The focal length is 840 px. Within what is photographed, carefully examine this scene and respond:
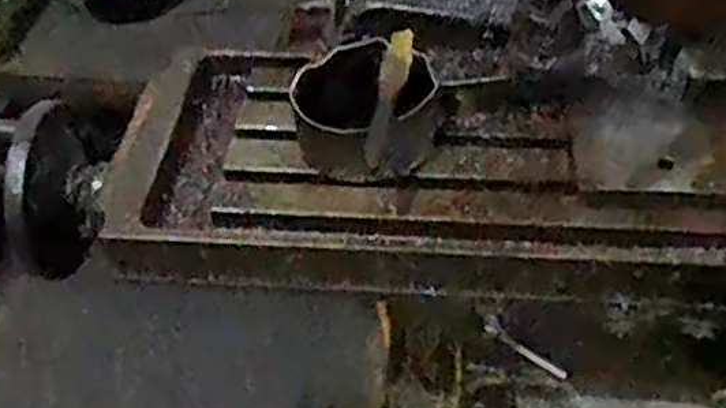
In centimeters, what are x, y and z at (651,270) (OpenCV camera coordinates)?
(20.0, 4.6, 58.8)

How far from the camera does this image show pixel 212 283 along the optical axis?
64.0 centimetres

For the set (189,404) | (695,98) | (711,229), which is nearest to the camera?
(711,229)

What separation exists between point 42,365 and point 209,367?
0.30m

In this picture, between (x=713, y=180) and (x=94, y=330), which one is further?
(x=94, y=330)

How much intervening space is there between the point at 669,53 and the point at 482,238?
8.23 inches

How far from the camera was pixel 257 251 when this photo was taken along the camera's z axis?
0.62m

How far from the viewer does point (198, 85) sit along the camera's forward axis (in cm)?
75.9

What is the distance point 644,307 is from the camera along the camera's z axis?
61.6cm

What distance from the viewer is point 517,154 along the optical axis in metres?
0.67

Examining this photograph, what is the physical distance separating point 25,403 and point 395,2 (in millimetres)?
1085

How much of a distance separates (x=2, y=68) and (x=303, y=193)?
115.8cm

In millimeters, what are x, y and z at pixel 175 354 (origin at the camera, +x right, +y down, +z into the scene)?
(-340, 272, 1524)

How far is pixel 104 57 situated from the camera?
1615 millimetres

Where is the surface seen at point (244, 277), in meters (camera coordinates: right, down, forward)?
(-0.089, 0.056, 0.636)

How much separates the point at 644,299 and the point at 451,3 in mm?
321

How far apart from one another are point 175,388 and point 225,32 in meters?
0.68

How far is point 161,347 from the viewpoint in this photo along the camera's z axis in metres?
1.52

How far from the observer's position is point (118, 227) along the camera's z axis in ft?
2.03

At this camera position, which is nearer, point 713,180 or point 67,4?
point 713,180

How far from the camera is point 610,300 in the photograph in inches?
24.20

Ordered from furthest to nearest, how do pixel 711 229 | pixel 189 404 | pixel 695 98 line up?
pixel 189 404 > pixel 695 98 > pixel 711 229

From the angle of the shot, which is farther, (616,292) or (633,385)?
(633,385)
